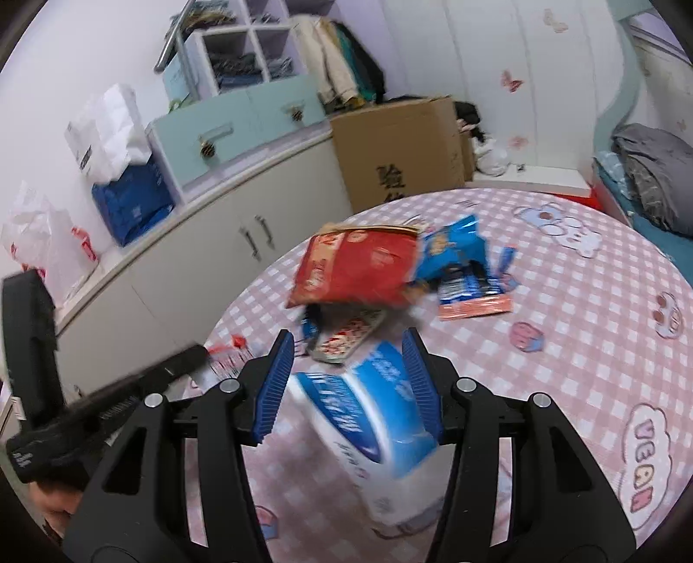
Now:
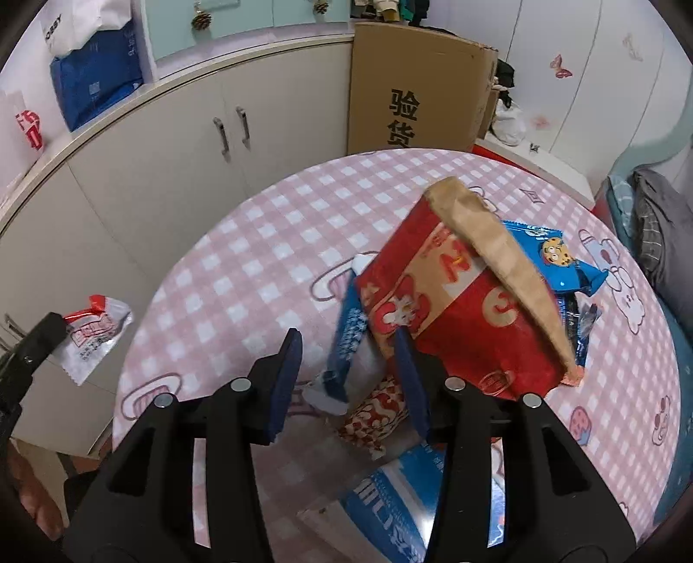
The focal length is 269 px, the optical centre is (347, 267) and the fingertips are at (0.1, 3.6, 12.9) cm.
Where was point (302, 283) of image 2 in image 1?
[294, 321]
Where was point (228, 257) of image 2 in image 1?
[252, 315]
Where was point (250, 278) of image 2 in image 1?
[264, 323]
